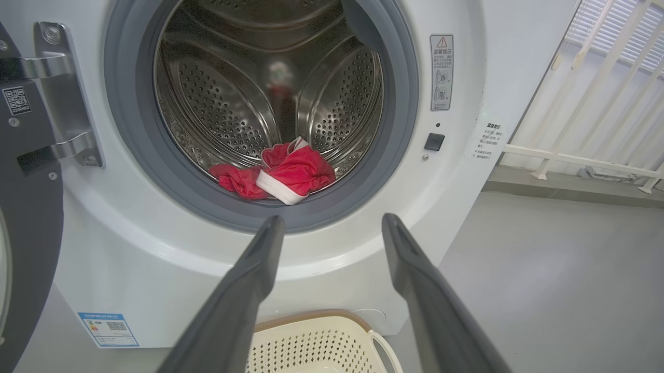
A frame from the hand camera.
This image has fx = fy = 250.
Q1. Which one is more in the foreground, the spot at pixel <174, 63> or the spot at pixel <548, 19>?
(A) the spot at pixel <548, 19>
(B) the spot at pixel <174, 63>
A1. (A)

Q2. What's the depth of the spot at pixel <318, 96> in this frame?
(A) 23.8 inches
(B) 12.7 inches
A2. (A)

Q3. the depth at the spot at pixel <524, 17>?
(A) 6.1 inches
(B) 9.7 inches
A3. (B)

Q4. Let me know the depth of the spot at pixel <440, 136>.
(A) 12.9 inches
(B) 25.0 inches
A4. (A)

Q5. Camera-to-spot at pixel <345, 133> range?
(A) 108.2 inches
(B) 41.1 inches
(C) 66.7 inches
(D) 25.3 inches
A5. (D)

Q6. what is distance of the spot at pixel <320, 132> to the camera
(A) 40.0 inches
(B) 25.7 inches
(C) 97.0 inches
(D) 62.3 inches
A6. (B)

